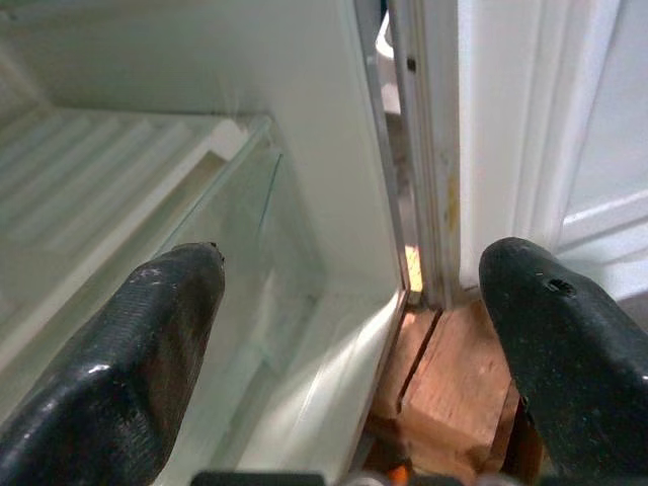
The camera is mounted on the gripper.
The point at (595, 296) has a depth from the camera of 7.0 cm.
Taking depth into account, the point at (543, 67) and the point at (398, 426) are 38.1 cm apart.
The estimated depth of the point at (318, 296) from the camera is 44.9 cm.
